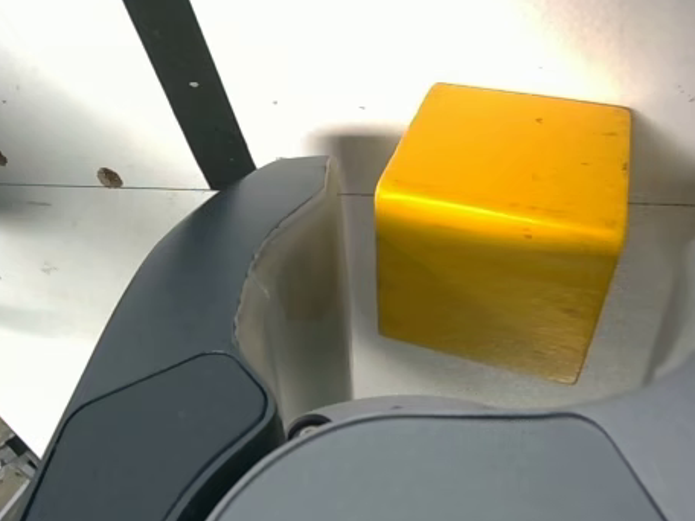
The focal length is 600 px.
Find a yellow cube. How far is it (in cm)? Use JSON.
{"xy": [500, 200], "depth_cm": 9.8}
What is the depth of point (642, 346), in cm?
15.4
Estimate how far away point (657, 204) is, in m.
0.127
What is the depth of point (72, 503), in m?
0.061
